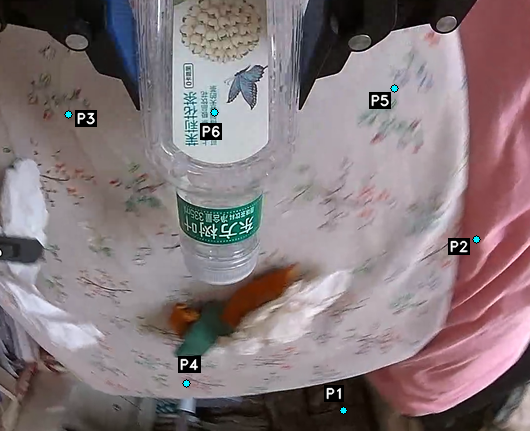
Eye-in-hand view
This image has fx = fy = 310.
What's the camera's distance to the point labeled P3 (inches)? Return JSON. {"estimate_in": 6.2}
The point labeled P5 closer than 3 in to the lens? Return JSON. {"estimate": false}
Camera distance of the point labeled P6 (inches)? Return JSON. {"estimate_in": 3.5}
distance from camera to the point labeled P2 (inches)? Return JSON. {"estimate_in": 8.9}
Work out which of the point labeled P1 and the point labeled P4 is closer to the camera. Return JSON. {"estimate": "point labeled P4"}
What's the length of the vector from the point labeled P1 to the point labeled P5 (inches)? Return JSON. {"estimate_in": 51.1}
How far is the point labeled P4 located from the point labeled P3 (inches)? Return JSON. {"estimate_in": 14.0}
